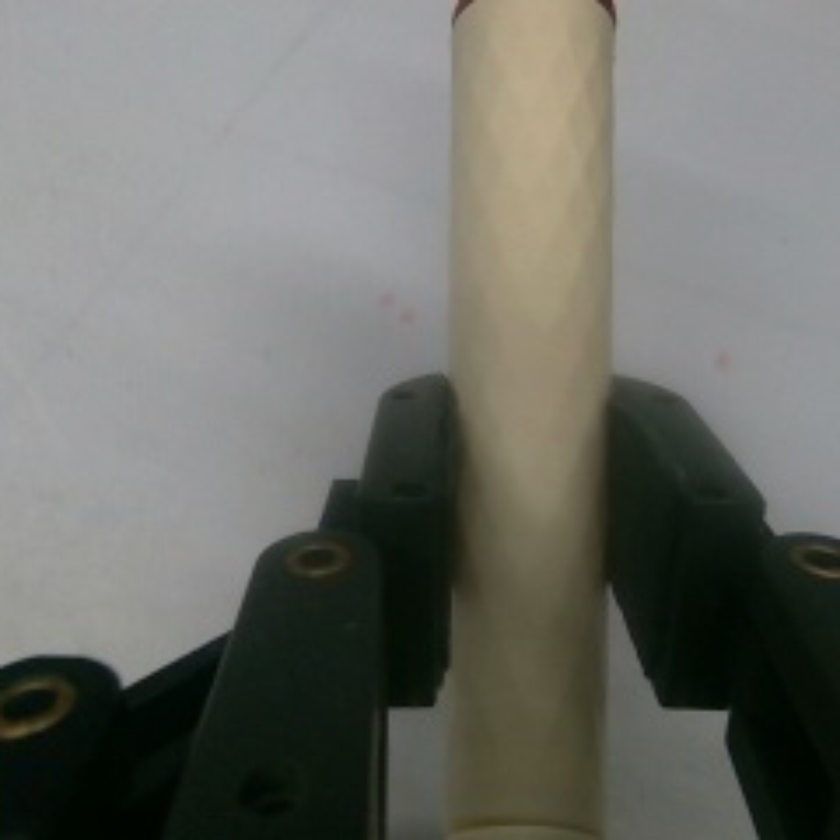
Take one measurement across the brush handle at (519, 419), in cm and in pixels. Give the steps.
True span ≈ 1.8 cm
Endpoints: (459, 419), (603, 420)
Apparent span = √((603 - 459)² + (420 - 419)²) = 144 px
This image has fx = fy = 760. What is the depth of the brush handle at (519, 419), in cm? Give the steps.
Depth = focal length · true span / apparent span = 760 · 1.8 / 144 = 9.5 cm
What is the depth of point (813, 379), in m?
0.168
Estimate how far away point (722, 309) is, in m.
0.176
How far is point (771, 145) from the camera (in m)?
0.202
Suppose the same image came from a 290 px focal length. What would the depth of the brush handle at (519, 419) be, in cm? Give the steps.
Depth = focal length · true span / apparent span = 290 · 1.8 / 144 = 3.6 cm
